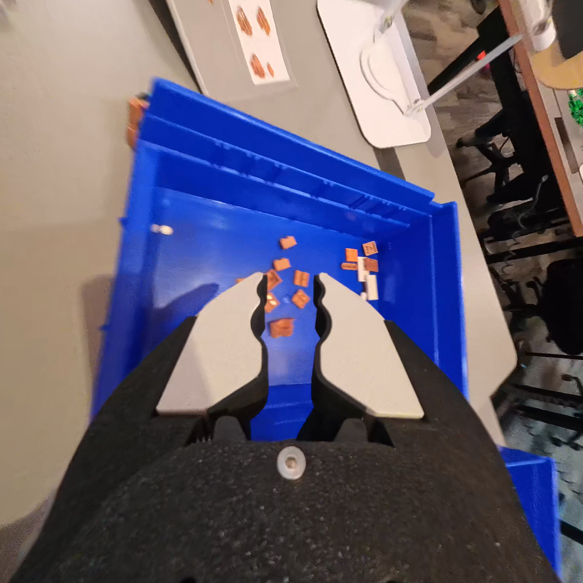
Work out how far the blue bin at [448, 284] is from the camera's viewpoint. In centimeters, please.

25.3 centimeters

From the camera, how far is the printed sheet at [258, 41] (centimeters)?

27.9 centimeters

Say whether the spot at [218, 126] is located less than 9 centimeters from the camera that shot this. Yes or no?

no

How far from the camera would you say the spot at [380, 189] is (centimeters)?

22.9 centimeters

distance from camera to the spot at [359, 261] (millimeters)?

316 millimeters

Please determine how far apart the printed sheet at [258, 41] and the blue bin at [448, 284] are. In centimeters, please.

34.2 centimeters

